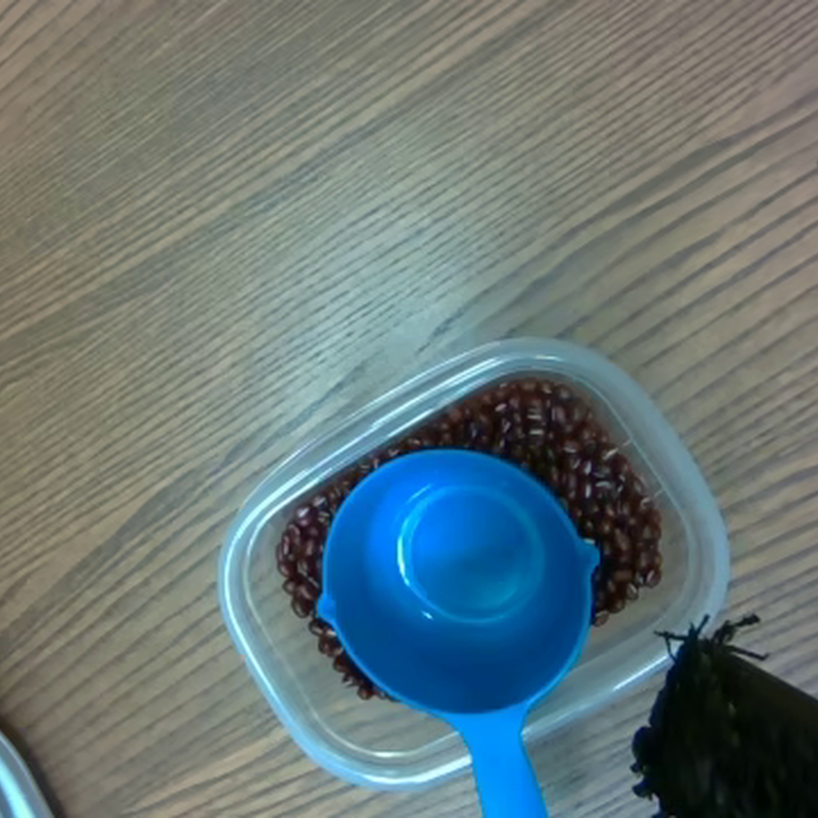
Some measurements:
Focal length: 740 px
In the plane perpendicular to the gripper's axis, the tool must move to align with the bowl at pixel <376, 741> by 2 cm to the right and 14 cm down.
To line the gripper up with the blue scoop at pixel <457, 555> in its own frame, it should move 5 cm to the right and 9 cm down.
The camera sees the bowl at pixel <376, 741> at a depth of 26 cm.
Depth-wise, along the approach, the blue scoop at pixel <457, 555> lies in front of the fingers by 15 cm.
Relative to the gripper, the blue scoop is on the right.
